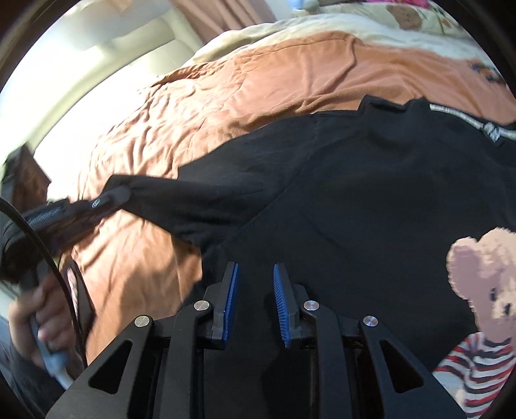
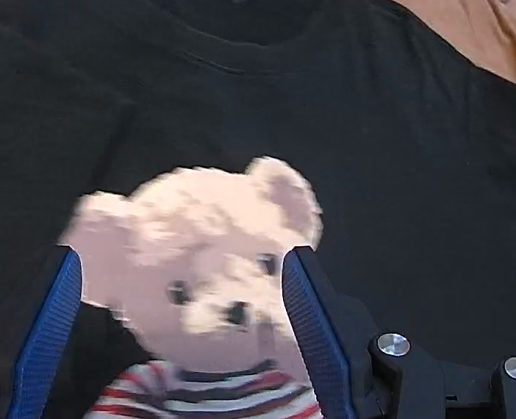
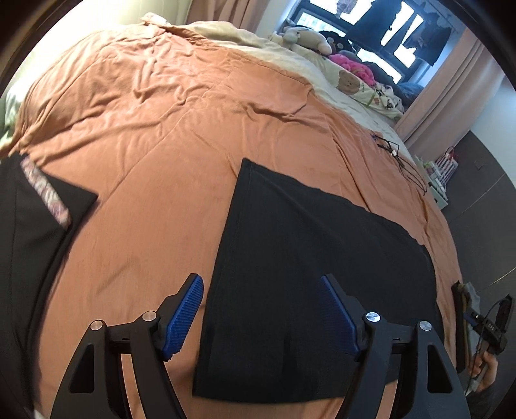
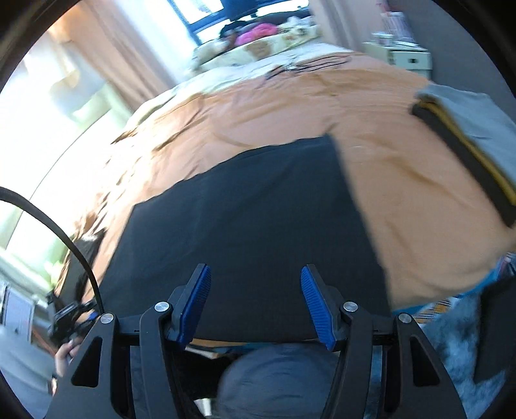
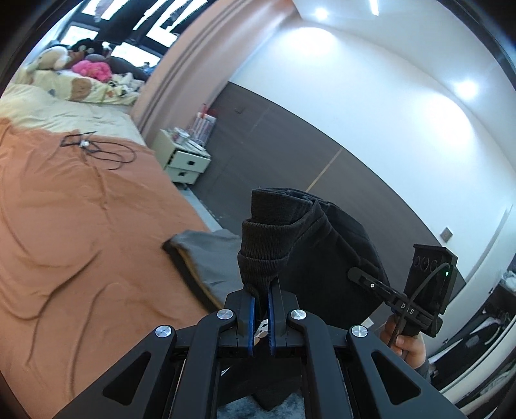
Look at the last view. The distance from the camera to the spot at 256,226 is 9.6cm.
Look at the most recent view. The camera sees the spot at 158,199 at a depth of 65.6cm.
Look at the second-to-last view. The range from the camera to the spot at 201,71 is 128.6cm.
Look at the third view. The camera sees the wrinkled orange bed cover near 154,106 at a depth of 33.1cm.
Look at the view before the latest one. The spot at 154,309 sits 7.2cm from the camera.
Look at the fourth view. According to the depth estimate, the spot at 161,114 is 104.6cm from the camera.
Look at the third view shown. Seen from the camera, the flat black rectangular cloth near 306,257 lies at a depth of 27.0cm.
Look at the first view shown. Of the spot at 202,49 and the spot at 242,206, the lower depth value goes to the spot at 242,206.
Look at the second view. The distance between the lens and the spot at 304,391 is 20.3cm.
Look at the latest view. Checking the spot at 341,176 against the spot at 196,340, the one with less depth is the spot at 196,340.
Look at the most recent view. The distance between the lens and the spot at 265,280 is 10.0cm.
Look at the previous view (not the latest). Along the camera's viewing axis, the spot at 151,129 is 104.6cm out.
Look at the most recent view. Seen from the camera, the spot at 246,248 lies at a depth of 10.0cm.
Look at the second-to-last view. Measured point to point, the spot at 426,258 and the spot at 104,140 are 181.2cm apart.
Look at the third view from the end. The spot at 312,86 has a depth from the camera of 64.3cm.
